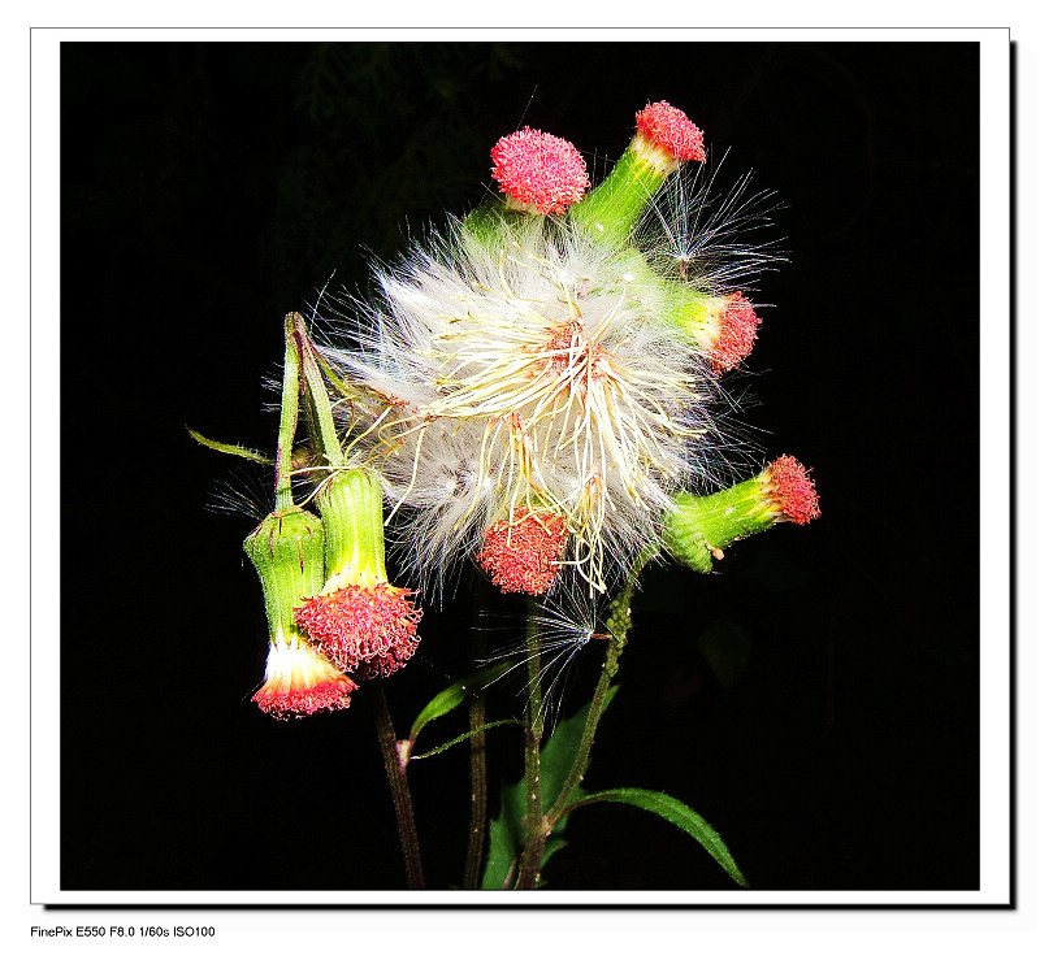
What's your best estimate of how long the drooping flower head at (358, 583) is?
Answer: Around 1.5 centimetres
open gripper how much for the drooping flower head at (358, 583)?
Answer: Around 0.8 centimetres
